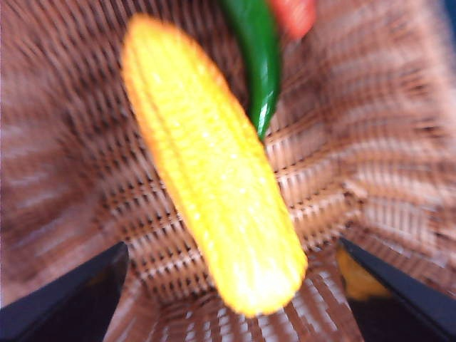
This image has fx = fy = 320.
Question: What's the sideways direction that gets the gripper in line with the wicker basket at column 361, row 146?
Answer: right

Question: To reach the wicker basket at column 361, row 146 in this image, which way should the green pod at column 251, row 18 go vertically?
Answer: down

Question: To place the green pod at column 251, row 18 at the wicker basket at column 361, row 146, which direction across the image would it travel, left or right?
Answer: right

